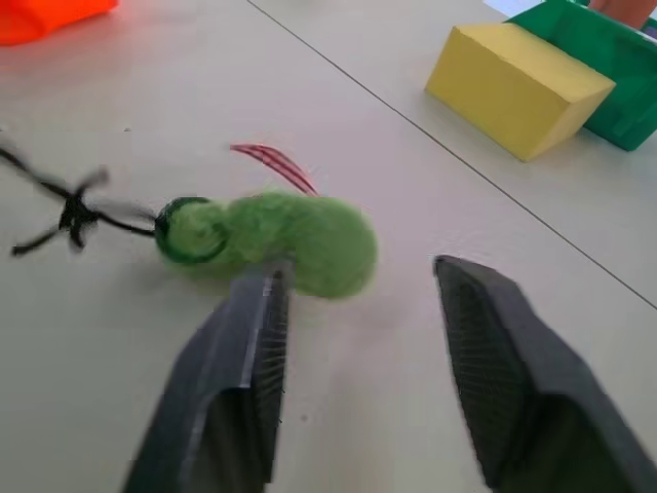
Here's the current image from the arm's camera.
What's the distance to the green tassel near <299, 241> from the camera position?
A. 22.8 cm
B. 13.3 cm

B

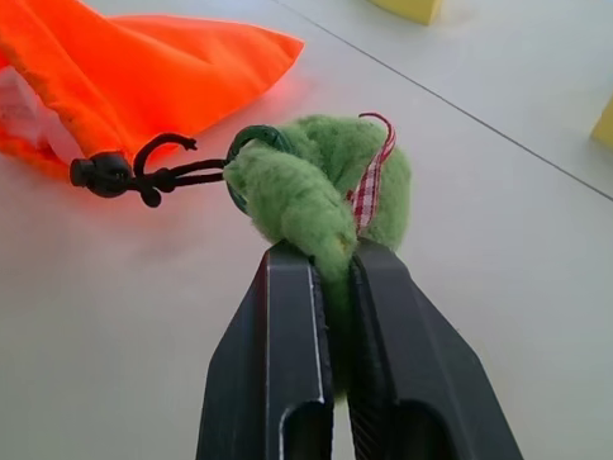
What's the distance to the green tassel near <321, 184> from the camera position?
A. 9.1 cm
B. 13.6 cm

A

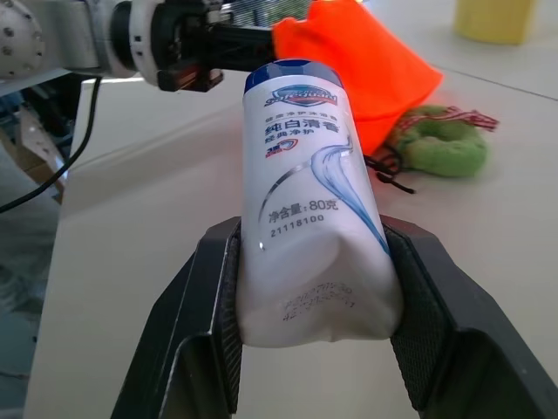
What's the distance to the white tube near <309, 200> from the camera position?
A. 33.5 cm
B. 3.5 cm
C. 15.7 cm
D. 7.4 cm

D

